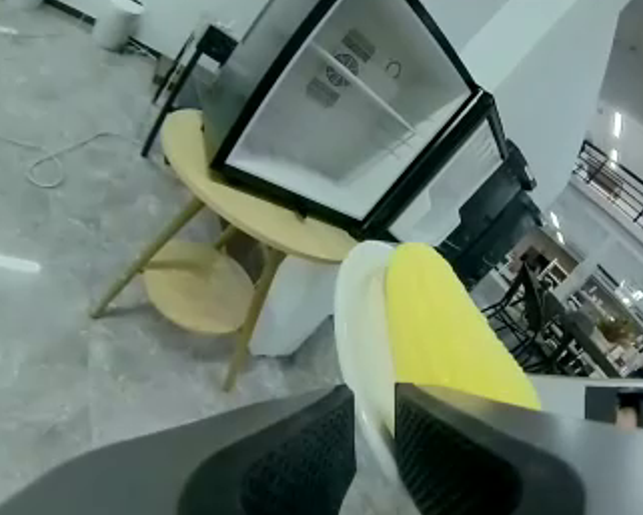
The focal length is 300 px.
### Which is the more faraway one, the spot at pixel (x=431, y=437) or the spot at pixel (x=593, y=261)?
The spot at pixel (x=593, y=261)

### Between the spot at pixel (x=263, y=143) and the spot at pixel (x=201, y=269), how far is it? Spell it out.
Twenty inches

### So how far away from us is the spot at pixel (x=165, y=205) in this picture? Spell it out.
Sixty-one inches

### camera distance: the spot at pixel (x=201, y=269) less than the spot at pixel (x=263, y=143)?
Nope

